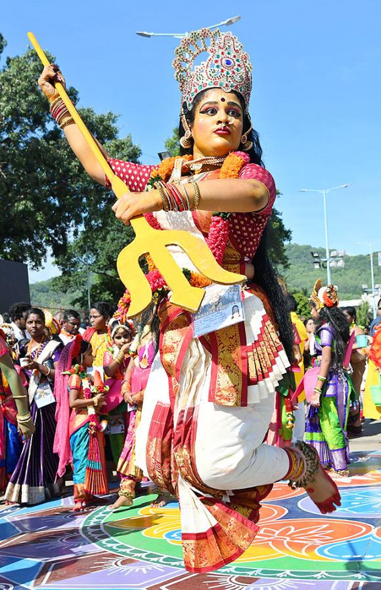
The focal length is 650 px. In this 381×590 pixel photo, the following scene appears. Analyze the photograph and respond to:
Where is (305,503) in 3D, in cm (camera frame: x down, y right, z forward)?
(158, 87, 494)

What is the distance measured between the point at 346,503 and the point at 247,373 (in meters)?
2.93

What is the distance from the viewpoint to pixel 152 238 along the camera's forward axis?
217 centimetres

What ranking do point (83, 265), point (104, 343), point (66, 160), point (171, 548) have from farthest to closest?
point (83, 265) > point (66, 160) > point (104, 343) > point (171, 548)

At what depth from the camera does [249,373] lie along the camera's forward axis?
242 cm

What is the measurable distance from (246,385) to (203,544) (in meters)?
0.63

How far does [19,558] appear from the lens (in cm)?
406

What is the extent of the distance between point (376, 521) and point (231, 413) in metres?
2.43

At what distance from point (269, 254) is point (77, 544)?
249 centimetres

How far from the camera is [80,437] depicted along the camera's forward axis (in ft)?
18.6

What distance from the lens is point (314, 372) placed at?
22.3 feet

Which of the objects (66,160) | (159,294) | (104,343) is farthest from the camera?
(66,160)

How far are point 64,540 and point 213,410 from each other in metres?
2.52

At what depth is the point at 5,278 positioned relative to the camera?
1603 centimetres

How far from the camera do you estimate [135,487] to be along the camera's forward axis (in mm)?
5711

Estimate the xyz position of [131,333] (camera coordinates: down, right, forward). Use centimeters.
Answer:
(36, -55, 613)

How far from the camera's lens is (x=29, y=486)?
19.0 ft

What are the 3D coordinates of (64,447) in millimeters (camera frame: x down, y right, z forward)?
(1321, -1088, 5656)

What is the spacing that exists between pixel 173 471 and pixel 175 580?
48.5 inches

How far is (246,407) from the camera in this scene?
2.43 meters

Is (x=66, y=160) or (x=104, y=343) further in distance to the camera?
(x=66, y=160)

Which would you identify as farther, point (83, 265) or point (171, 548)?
point (83, 265)

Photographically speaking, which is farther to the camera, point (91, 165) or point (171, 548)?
point (171, 548)
